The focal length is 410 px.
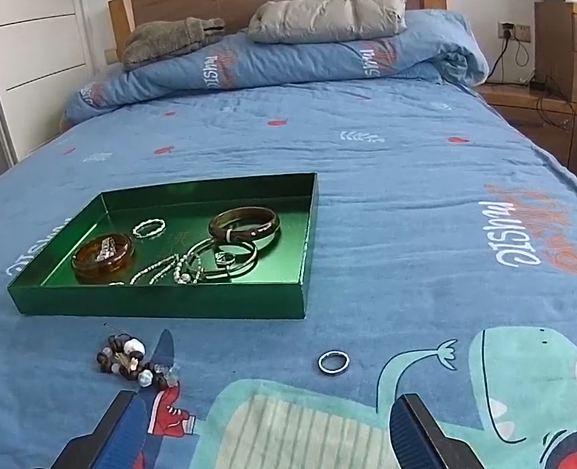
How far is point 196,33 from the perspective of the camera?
1.397 metres

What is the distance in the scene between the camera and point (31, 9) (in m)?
1.443

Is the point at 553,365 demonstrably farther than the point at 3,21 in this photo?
No

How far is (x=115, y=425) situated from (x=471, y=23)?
2.034 meters

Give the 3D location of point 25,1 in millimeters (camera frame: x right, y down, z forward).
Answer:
(-1161, -1116, 1387)

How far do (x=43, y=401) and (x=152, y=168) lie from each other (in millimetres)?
506

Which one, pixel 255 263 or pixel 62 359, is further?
pixel 255 263

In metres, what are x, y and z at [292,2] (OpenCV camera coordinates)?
(0.024, -0.829, 1.308)

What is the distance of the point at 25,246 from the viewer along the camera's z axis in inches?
19.73

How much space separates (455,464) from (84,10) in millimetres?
2414

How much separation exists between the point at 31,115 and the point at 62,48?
43.9cm

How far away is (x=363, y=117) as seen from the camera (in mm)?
885

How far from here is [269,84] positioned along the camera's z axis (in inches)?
54.07

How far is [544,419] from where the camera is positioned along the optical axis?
206 mm

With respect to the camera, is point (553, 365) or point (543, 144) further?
point (543, 144)

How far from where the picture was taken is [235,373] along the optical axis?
274 millimetres

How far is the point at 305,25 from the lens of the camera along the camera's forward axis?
127.5 cm

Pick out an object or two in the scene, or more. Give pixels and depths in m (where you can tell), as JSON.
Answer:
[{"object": "tangled silver chains", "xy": [178, 270]}, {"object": "shallow green tray", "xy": [158, 305], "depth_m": 0.329}]
